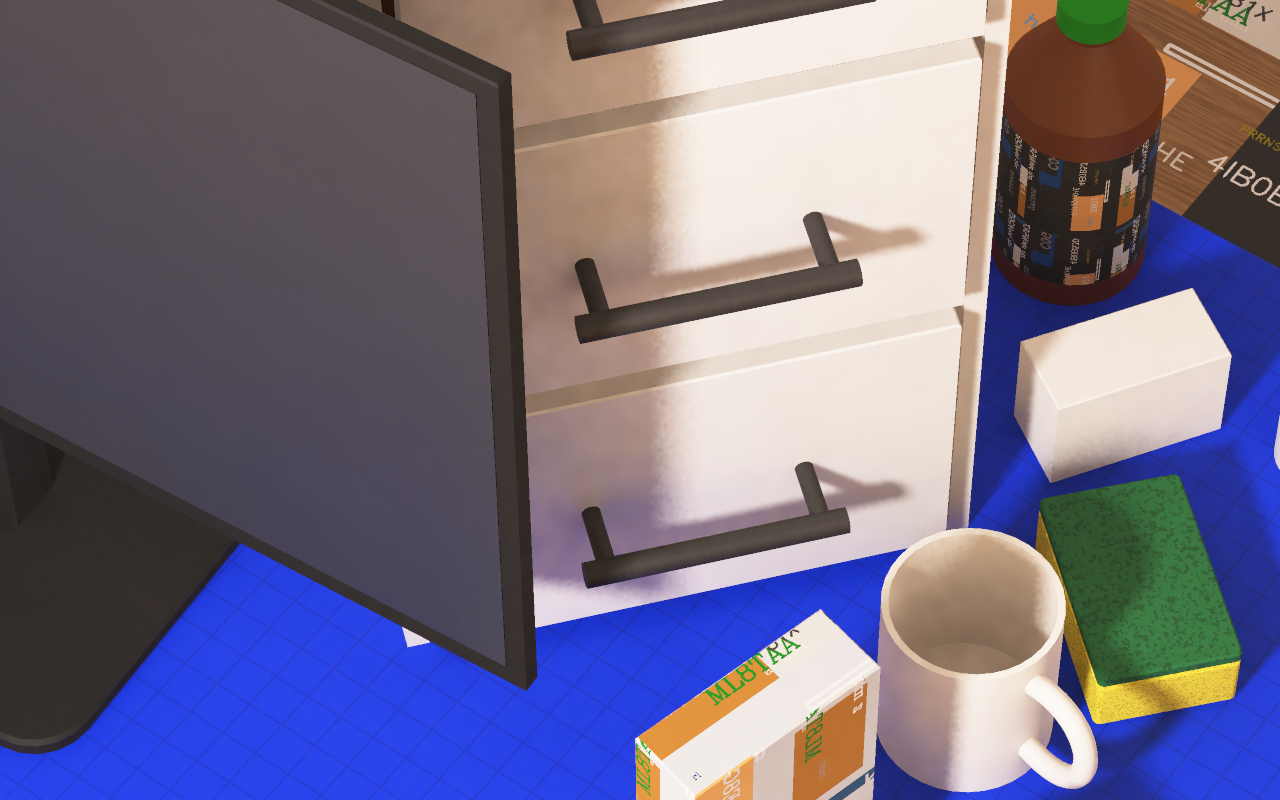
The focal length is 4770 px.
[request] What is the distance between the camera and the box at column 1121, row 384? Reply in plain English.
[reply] Its depth is about 6.7ft.
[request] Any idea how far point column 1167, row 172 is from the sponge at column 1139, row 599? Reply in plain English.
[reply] About 3.8ft.
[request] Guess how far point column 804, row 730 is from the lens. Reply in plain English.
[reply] Approximately 5.9ft.
